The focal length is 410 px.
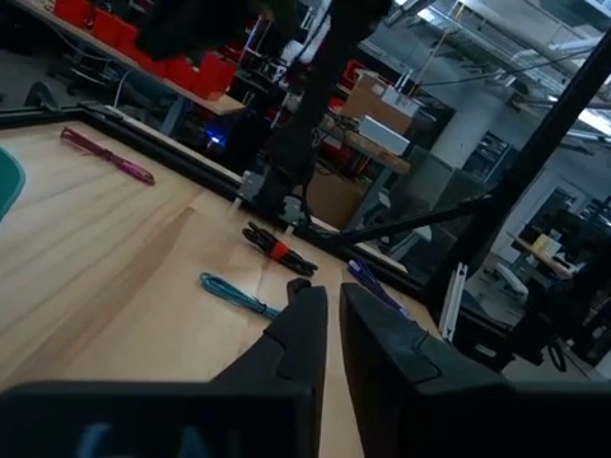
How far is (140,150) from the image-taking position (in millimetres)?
733

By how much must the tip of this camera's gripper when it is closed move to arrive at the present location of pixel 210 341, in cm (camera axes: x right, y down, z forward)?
(-9.7, 8.5, 27.1)

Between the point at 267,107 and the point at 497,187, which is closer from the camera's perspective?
the point at 497,187

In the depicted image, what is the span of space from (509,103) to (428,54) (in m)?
1.135

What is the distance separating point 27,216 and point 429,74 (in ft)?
17.331

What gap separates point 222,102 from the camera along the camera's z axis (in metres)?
2.446

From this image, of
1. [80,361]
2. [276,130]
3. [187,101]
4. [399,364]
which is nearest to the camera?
[399,364]

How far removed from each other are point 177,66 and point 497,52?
4172mm

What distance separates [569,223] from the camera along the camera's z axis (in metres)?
4.625

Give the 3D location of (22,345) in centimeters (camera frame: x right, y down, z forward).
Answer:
(-19.2, 7.9, 27.3)

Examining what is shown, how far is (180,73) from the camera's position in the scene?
2.099m

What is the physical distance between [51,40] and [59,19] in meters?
2.810

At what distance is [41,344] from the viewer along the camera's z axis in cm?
28.1

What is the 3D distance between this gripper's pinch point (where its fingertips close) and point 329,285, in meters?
0.551

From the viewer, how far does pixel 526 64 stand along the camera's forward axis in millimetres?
4828

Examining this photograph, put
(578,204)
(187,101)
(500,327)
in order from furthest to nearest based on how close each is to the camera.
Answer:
(578,204), (187,101), (500,327)

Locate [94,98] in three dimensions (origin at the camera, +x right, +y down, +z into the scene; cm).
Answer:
(-204.7, -126.6, 395.5)

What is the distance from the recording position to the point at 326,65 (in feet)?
2.144

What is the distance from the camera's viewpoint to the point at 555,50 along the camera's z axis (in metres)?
4.300

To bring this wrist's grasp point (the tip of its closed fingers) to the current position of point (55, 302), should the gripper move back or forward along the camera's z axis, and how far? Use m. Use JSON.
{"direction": "forward", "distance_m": 0.212}

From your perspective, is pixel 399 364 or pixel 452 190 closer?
pixel 399 364

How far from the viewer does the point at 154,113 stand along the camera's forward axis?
12.026ft

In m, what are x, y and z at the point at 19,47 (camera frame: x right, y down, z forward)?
(-2.819, -1.788, 3.992)

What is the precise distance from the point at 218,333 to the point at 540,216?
5.314 metres

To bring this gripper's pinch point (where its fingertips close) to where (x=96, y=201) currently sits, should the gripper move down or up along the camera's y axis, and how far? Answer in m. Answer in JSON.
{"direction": "up", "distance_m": 0.053}

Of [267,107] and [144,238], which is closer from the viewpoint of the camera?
[144,238]

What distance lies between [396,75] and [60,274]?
5167mm
